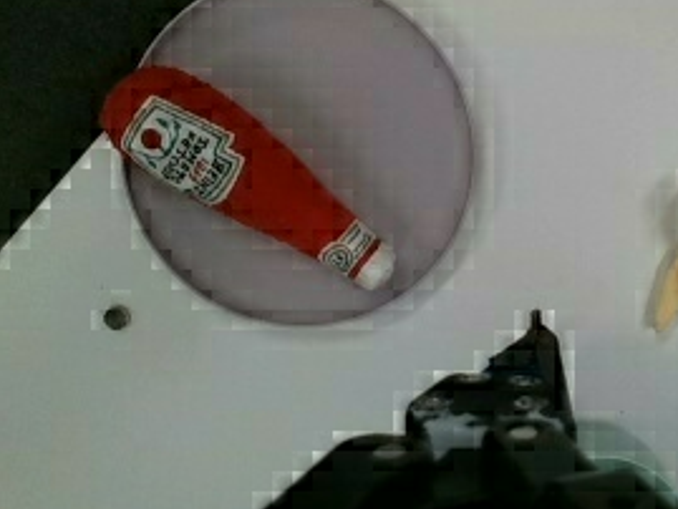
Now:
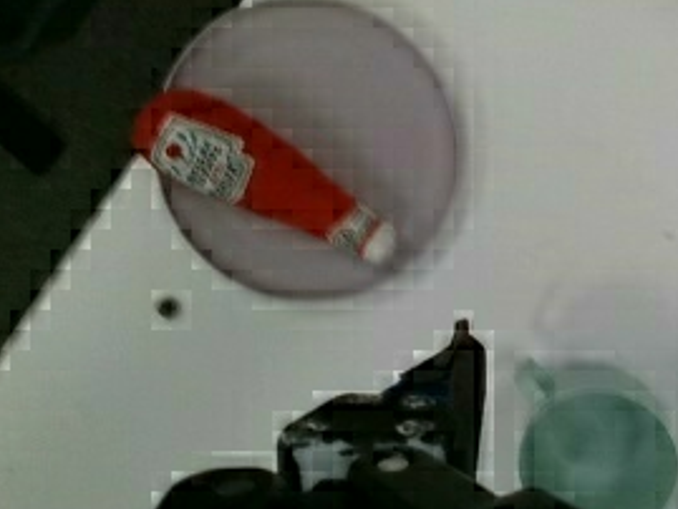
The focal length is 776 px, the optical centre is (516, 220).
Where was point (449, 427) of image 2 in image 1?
on the gripper
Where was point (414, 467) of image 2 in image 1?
on the gripper
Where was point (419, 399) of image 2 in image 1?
on the gripper
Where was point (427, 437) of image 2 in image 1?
on the gripper
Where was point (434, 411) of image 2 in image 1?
on the gripper
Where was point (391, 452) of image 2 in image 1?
on the gripper
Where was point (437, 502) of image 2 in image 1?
on the gripper
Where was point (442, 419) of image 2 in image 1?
on the gripper
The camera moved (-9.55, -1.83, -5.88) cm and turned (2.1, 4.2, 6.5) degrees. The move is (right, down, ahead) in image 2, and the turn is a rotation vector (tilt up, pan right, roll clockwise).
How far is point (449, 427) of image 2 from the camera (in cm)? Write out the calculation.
Same point in image 1: it moves with the camera, so can't triangulate
Depth ≈ 11.4 cm
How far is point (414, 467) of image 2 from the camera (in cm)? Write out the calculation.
Same point in image 1: it moves with the camera, so can't triangulate
Depth ≈ 9.9 cm
